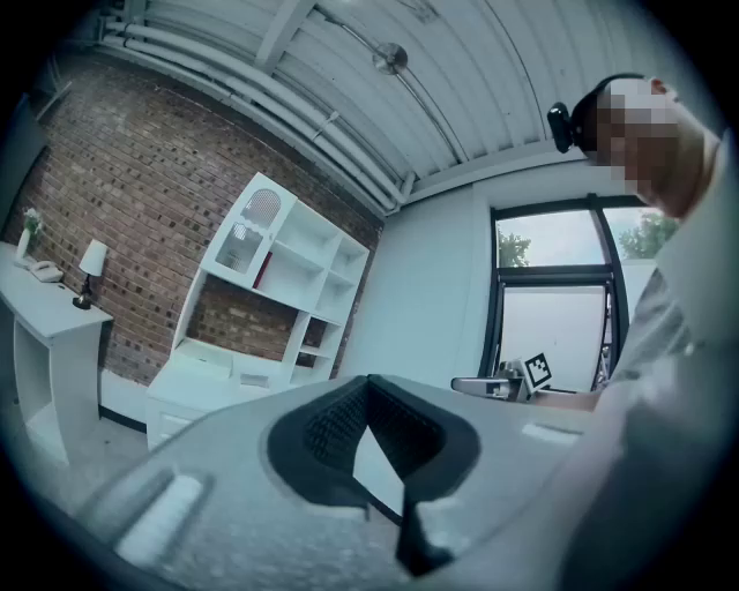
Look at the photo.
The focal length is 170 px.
Please tell me the depth of the spot at (450, 241) as seen from the camera. Round it. Somewhere near 1.3m.
From where the camera stands, is the spot at (508, 384) or the spot at (395, 299) closer? the spot at (508, 384)
Quick one: the spot at (400, 203) nearer the lens than the spot at (270, 159)? True or false? false
Less than 1m between the lens and the spot at (385, 171)? True or false? false
Looking at this photo, what's the depth of the spot at (443, 178)? Round it. 1.4m, roughly.
